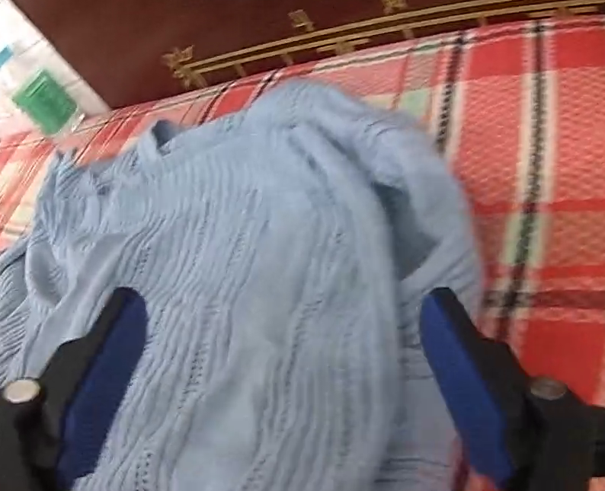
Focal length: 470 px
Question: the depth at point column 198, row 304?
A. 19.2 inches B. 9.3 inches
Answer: B.

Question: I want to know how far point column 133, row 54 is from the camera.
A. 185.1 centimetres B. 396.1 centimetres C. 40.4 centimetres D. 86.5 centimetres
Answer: C.

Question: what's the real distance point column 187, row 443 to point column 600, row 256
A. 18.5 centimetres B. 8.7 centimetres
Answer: A.

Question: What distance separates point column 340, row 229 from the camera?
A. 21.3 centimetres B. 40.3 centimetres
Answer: A.

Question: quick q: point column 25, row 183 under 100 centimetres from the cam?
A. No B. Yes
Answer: B.

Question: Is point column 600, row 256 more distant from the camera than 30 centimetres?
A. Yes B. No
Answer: B.

